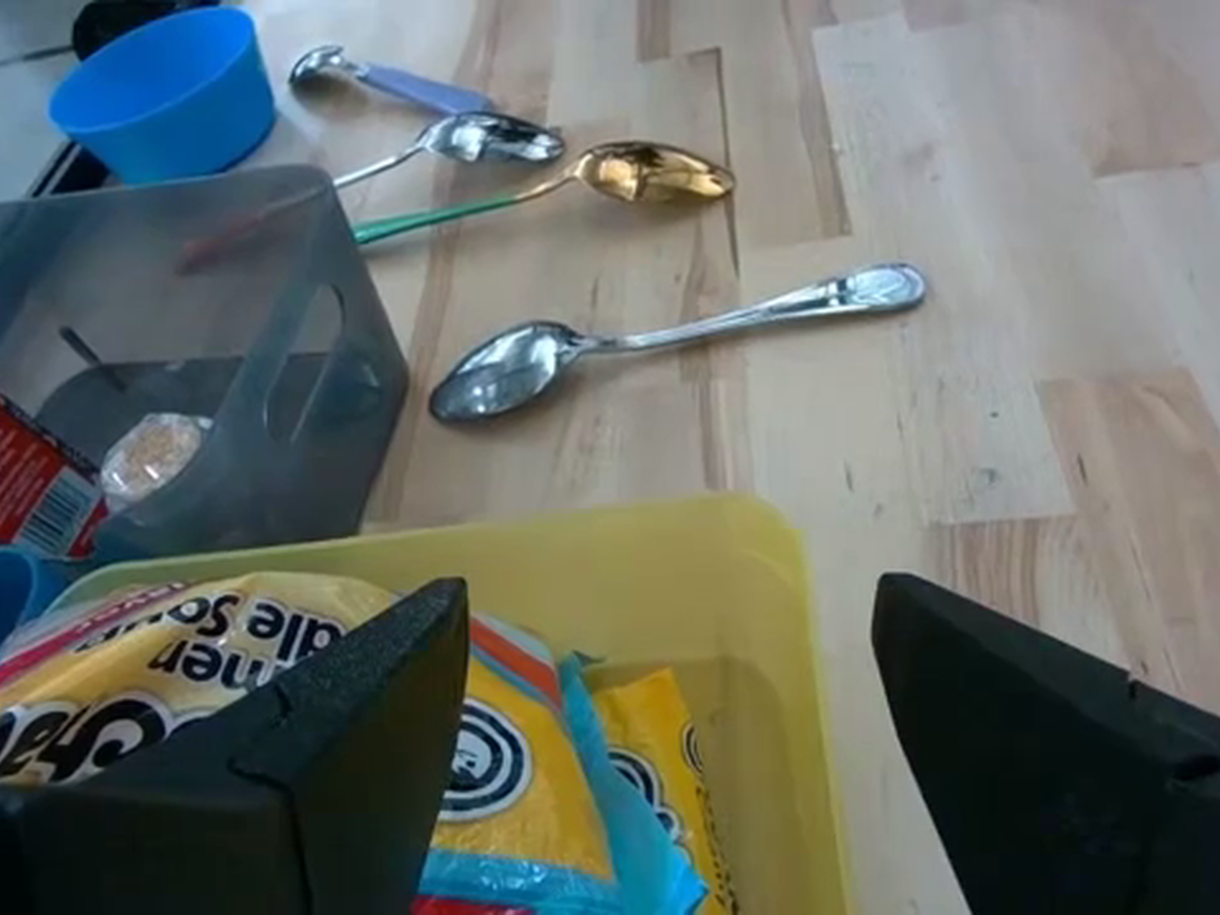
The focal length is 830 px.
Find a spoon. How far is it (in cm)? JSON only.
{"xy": [517, 364], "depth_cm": 29.5}
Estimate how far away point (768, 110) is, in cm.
36.6
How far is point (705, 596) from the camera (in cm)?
20.4
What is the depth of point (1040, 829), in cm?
7.3
